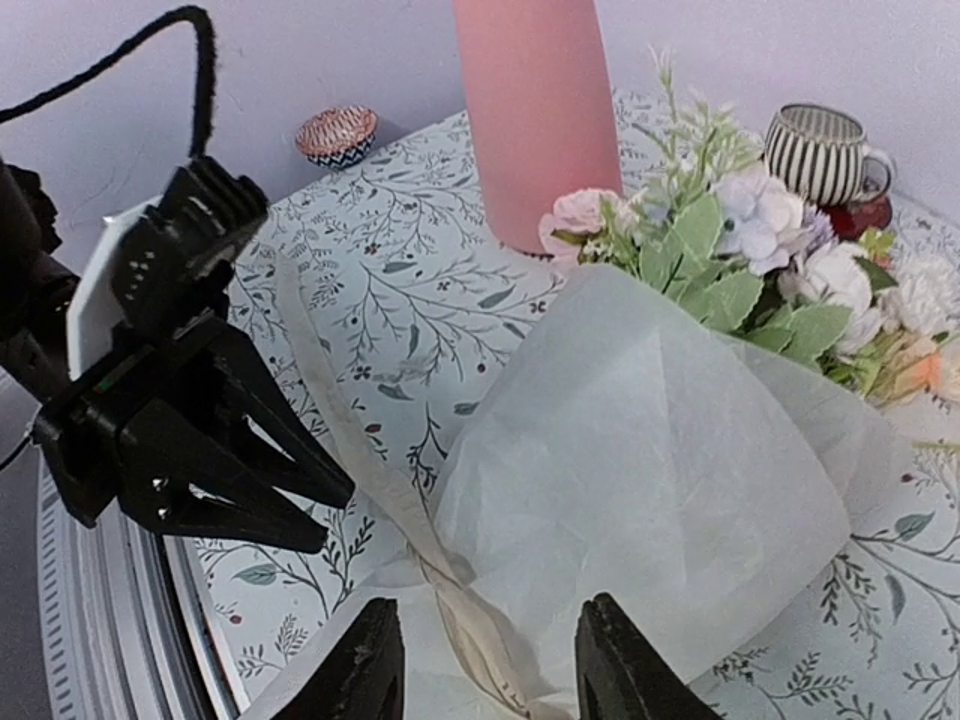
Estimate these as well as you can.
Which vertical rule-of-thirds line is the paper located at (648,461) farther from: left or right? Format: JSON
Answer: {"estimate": "left"}
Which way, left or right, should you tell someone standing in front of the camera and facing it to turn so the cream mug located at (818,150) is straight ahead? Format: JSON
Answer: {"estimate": "left"}
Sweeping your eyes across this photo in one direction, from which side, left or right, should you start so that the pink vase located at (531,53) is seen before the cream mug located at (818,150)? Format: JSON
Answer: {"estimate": "left"}
